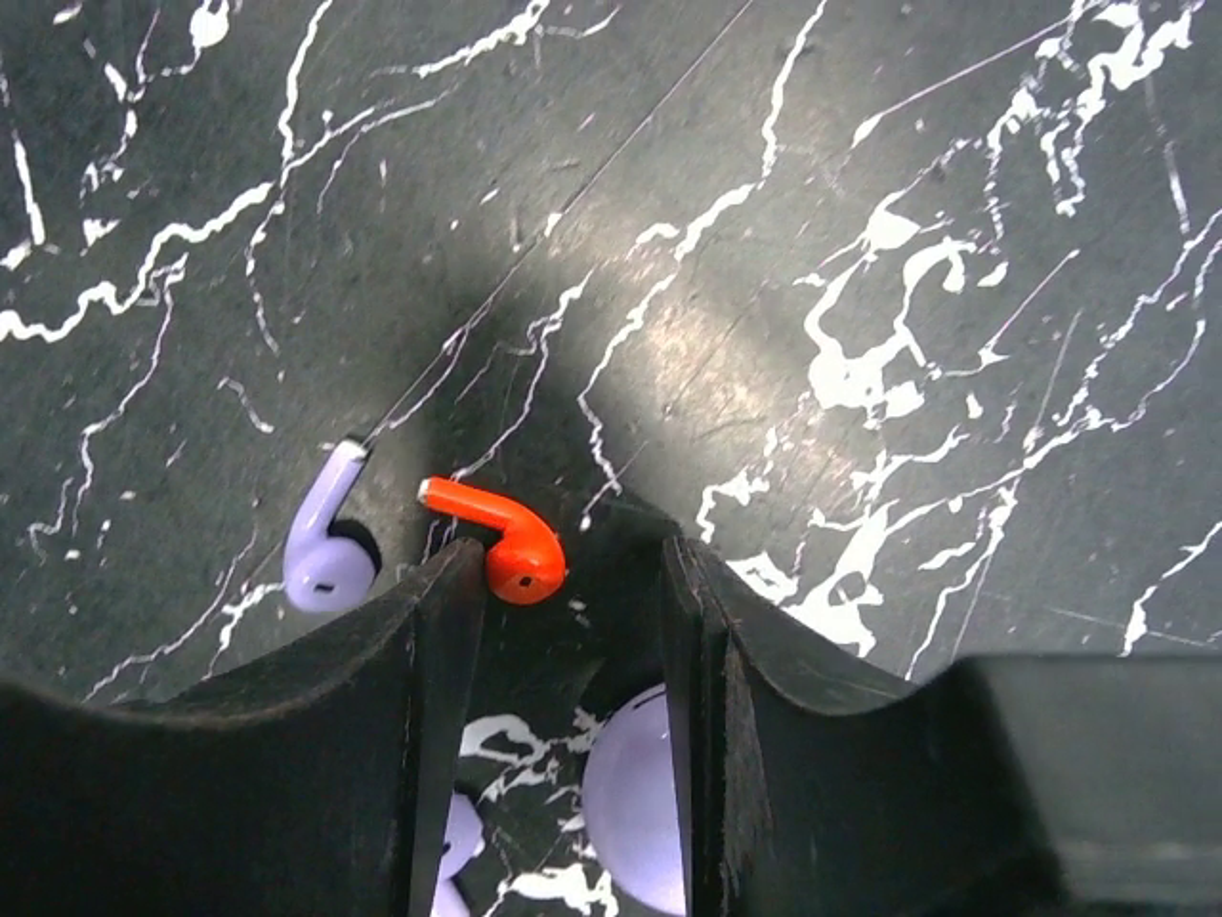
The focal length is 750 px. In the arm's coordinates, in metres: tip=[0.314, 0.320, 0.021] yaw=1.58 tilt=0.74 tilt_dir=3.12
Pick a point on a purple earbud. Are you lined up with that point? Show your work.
Purple earbud: pixel (329, 547)
Where the gripper would land if lowered straight down: (571, 544)
Gap right in the image: about -0.045 m
Gap up in the image: about 0.001 m
Image right, in the arm's axes = (cos(yaw), sin(yaw)) = (cos(1.58), sin(1.58)) = (-0.009, 1.000)
Image up, in the arm's axes = (-sin(yaw), cos(yaw)) = (-1.000, -0.009)
Move = gap right * image right + gap up * image up = -0.045 * (-0.009, 1.000) + 0.001 * (-1.000, -0.009) = (-0.001, -0.045) m
Target = tip + move = (0.314, 0.320) + (-0.001, -0.045) = (0.313, 0.275) m
Length of the move = sqrt((-0.001)^2 + (-0.045)^2) = 0.045 m
Lined up (within 0.02 m)? 0.045 >= 0.02, so no
